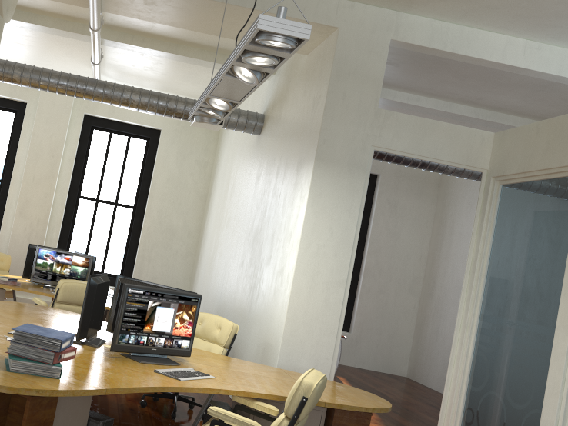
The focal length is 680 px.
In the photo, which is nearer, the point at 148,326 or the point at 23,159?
the point at 148,326

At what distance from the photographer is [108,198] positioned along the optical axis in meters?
20.7

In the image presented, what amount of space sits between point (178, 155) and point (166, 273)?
238 centimetres

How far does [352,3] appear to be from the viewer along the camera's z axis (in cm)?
722

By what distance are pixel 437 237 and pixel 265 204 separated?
677 cm

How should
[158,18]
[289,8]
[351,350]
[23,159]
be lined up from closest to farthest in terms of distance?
[289,8], [158,18], [23,159], [351,350]

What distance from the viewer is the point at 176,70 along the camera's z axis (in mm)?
10803

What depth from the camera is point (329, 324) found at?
7.04 metres

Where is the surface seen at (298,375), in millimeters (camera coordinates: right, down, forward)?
(111, 1417, 6110)

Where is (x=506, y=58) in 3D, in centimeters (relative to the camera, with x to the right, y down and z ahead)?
(222, -159, 763)

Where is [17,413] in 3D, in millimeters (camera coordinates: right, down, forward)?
(-1518, 1163, 3729)

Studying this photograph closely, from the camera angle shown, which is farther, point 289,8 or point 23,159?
point 23,159

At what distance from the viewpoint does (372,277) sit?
573 inches

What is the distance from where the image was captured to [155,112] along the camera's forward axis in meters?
9.51

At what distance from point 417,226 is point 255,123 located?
6.12 metres

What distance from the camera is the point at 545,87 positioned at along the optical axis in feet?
30.1

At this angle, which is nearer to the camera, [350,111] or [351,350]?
[350,111]

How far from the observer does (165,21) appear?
7.66 meters

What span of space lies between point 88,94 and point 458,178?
7962mm

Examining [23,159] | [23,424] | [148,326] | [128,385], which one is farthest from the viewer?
[23,159]

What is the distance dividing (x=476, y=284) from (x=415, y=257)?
7522 mm

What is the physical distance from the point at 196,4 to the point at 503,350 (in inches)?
175

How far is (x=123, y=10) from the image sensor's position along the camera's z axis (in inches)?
294
